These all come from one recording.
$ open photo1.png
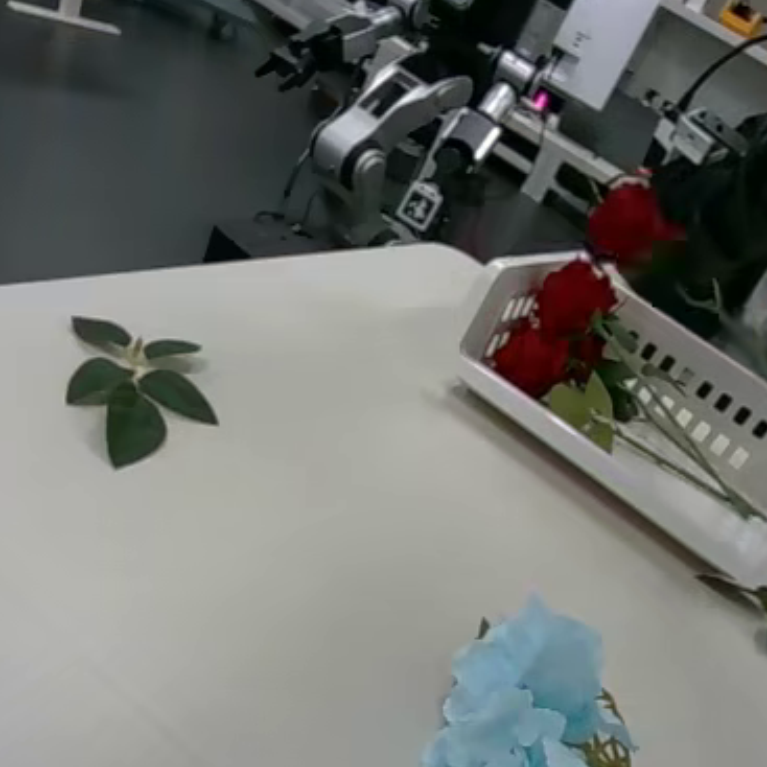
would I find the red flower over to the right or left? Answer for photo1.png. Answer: Right
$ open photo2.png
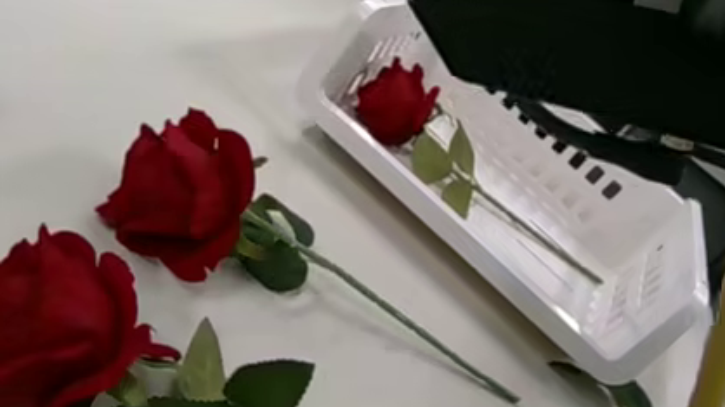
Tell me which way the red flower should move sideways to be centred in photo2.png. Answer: Right
